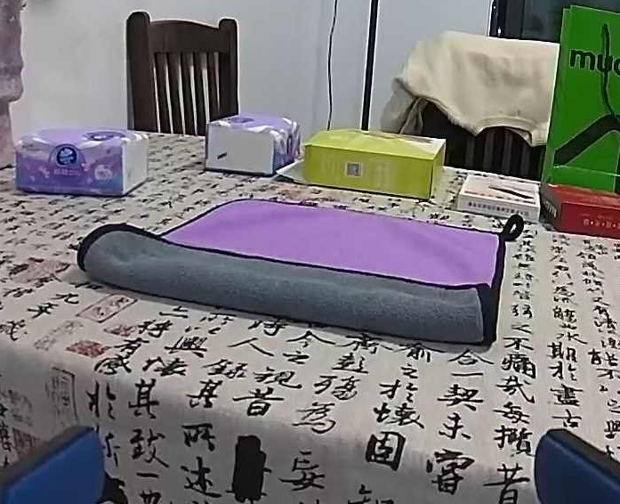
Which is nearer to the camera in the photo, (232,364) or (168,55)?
(232,364)

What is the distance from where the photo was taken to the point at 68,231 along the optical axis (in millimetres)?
596

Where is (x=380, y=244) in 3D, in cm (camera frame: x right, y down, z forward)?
(6.4, -0.7, 60.2)

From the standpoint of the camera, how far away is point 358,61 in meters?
2.168

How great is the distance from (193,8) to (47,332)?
4.273 feet

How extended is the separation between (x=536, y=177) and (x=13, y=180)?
1.356 metres

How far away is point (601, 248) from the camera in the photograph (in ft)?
2.189

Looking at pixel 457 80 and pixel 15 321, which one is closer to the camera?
pixel 15 321

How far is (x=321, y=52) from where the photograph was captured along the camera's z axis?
2192 mm

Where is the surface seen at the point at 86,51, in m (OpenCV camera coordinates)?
(-0.430, -0.389, 1.185)

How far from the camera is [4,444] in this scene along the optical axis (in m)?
0.396

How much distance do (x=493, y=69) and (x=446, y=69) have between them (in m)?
0.128

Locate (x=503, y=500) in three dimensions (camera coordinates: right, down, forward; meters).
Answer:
(0.091, 0.116, 0.286)

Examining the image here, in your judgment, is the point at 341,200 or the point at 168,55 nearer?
the point at 341,200

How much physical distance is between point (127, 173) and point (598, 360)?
21.13 inches

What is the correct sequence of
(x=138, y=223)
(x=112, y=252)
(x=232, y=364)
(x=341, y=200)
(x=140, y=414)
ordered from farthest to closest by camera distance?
(x=341, y=200), (x=138, y=223), (x=112, y=252), (x=232, y=364), (x=140, y=414)

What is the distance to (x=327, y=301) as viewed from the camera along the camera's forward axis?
0.436 metres

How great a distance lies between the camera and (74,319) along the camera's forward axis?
41.4 cm

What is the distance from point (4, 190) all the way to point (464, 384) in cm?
61.5

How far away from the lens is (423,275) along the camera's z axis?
20.87 inches

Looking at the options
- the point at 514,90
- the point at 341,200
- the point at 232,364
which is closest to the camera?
the point at 232,364

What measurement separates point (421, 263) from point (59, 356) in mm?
312

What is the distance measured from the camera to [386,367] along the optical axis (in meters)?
0.384
